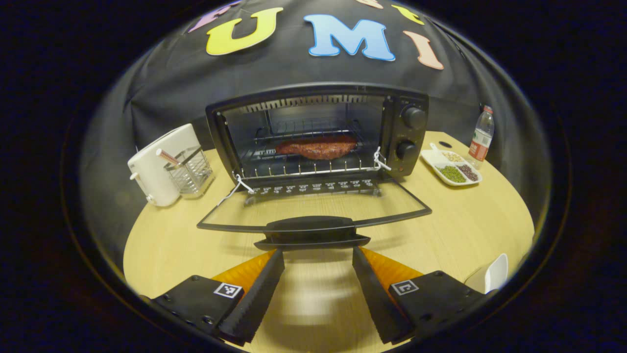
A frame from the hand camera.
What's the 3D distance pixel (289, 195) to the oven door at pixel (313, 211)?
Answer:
2.4 inches
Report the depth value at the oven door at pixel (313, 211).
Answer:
10.1 inches
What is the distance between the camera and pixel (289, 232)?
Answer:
5.4 inches
